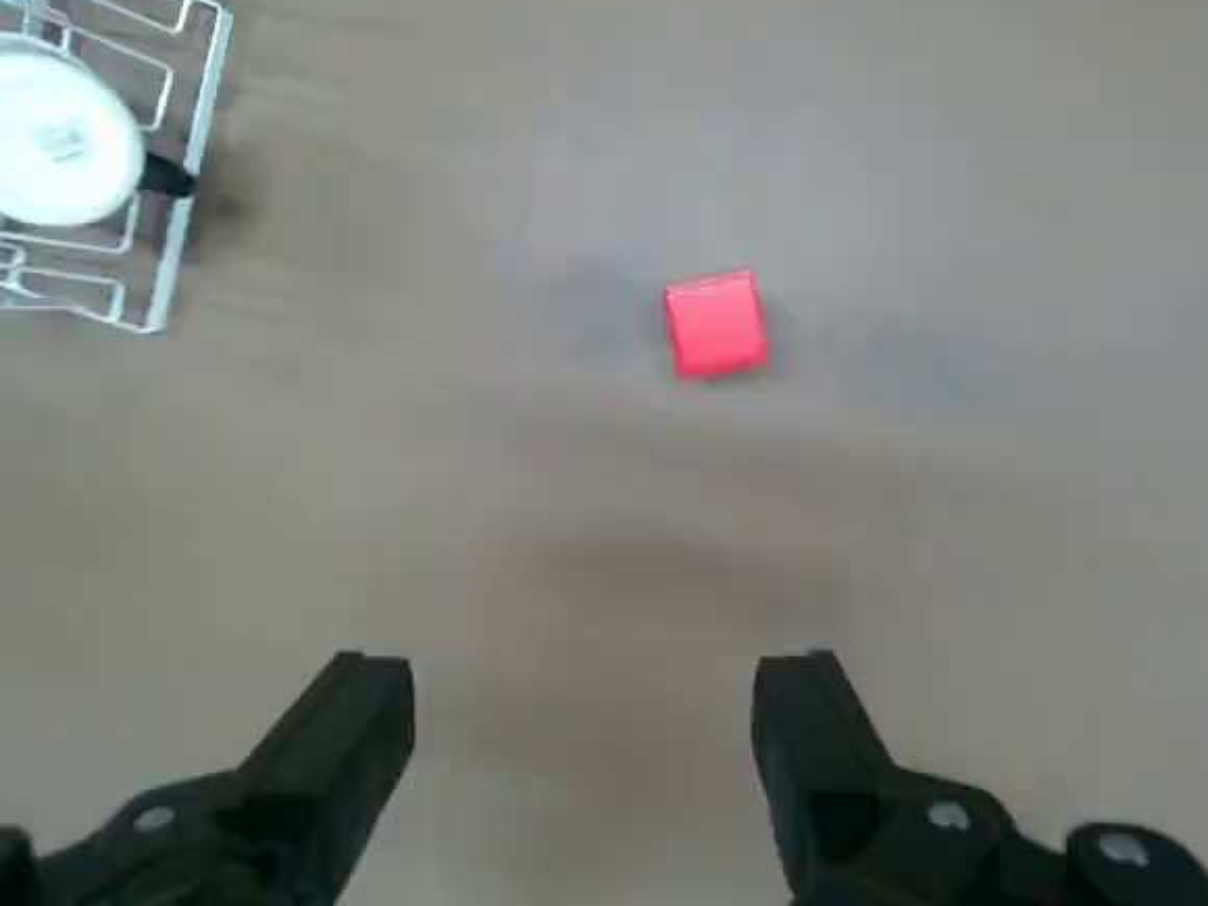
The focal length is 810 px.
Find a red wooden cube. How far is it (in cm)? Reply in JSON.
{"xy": [713, 313], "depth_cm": 42.7}
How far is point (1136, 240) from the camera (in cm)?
51.3
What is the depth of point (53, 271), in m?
0.567
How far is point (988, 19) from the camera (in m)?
0.502
